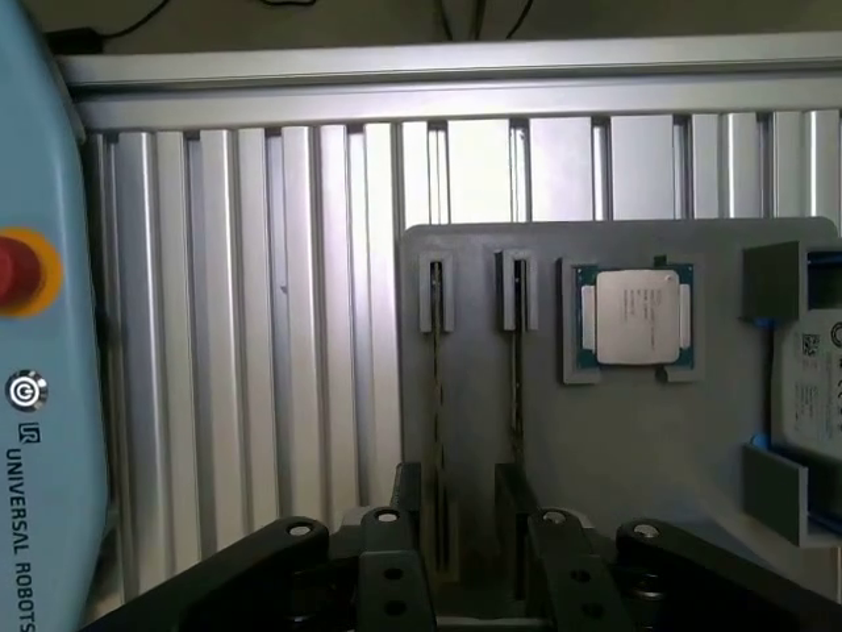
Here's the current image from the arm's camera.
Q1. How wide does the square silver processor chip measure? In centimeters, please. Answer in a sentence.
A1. The physical width of the square silver processor chip comes out to 4 cm.

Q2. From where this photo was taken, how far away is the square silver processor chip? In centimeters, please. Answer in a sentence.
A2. In this image, the depth of the square silver processor chip is roughly 23 cm.

